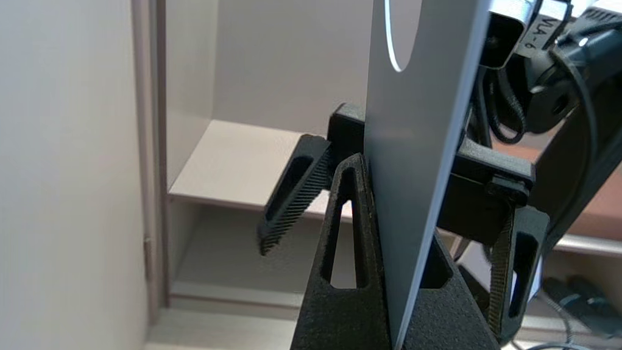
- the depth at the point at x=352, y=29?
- 126 cm.
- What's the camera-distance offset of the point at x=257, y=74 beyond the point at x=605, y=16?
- 94 cm.
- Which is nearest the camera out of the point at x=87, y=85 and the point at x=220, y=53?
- The point at x=87, y=85.
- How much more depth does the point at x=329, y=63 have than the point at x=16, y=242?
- 85 cm.
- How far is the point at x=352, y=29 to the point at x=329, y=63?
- 13 cm.
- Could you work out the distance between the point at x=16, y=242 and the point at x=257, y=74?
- 97 cm.
